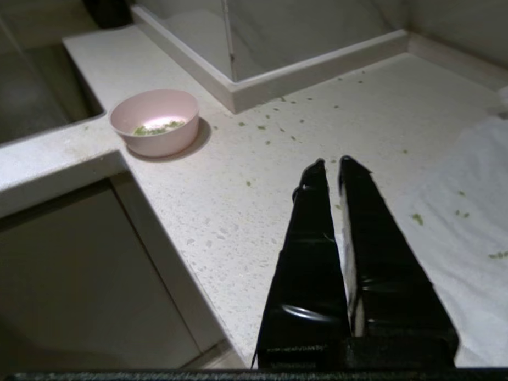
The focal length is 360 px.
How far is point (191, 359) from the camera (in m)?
0.98
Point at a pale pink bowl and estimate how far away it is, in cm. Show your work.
Pixel: (157, 104)
Endpoints: (111, 123), (198, 123)
Size in pixels = 198 - 111 = 87 px
Actual size ≈ 12.1 cm
Distance = focal length × actual size / size in pixels = 360 × 12.1 / 87 = 50.1 cm
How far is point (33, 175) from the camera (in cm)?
46.0
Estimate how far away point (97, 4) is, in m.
0.77
